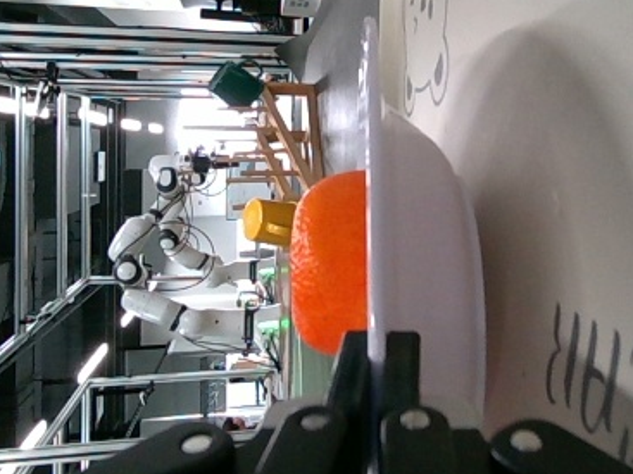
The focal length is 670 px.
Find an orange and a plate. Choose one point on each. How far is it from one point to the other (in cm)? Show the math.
Orange: pixel (330, 214), depth ~ 21.4 cm
Plate: pixel (426, 288), depth ~ 17.1 cm
Difference across the image ~ 3.3 cm
Depth difference = 21.4 - 17.1 = 4.3 cm
Total distance = sqrt(difference across the image**2 + depth difference**2) = sqrt(3.3**2 + 4.3**2) = 5.4 cm
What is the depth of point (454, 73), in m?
0.302
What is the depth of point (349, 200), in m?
0.219
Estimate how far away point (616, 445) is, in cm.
15.5
